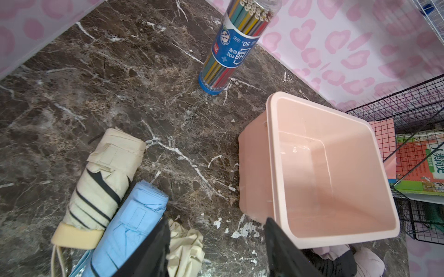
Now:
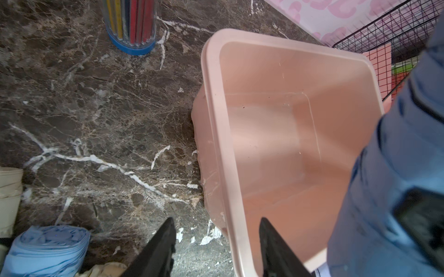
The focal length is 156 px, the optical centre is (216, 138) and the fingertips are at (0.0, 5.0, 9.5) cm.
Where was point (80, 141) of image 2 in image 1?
[172, 137]
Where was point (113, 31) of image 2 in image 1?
[203, 79]
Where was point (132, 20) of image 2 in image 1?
[220, 76]
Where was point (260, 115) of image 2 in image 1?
[285, 150]
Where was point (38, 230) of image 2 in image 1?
[147, 182]
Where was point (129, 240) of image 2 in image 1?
[186, 213]
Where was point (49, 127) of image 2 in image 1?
[159, 125]
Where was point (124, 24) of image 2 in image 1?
[215, 77]
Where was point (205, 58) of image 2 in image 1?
[268, 104]
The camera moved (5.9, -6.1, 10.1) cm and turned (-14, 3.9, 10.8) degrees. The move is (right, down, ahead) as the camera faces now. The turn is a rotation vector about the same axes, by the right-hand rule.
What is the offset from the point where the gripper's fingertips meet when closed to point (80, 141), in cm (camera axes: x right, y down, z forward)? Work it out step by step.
Same point in image 1: (172, 137)
Lens distortion: small
Without the rotation = (172, 137) rotated by (14, -3.9, -10.8) degrees = (156, 108)
Disparity in x = 156 - 80 = 76 px
Pixels from centre = 156 - 216 = -60 px
Depth = (focal length · move right - pixels from centre · move ahead) / disparity = (156 · 5.9 - (-60) · 10.1) / 76 = (920.4 - (-606)) / 76 = 1526.4 / 76 = 20.1 cm
Right of the camera ≈ -17.7 cm
Down from the camera ≈ 0.4 cm
From the fingertips = (right, down, depth) - fingertips = (-17.7, 0.4, 20.1) - (0.0, 5.0, 9.5) = (-17.7, -4.6, 10.6) cm
Between the fingers? no
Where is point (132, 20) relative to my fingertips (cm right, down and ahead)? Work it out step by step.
Same point in image 1: (220, 76)
Lens distortion: small
Without the rotation = (220, 76) rotated by (14, -3.9, -10.8) degrees = (192, 27)
Disparity in x = 192 - 132 = 60 px
Pixels from centre = 192 - 216 = -24 px
Depth = (focal length · move right - pixels from centre · move ahead) / disparity = (156 · 5.9 - (-24) · 10.1) / 60 = (920.4 - (-242.4)) / 60 = 1162.8 / 60 = 19.4 cm
Right of the camera ≈ -10.6 cm
Down from the camera ≈ -13.8 cm
From the fingertips = (right, down, depth) - fingertips = (-10.6, -13.8, 19.4) - (0.0, 5.0, 9.5) = (-10.6, -18.8, 9.9) cm
Between the fingers? no
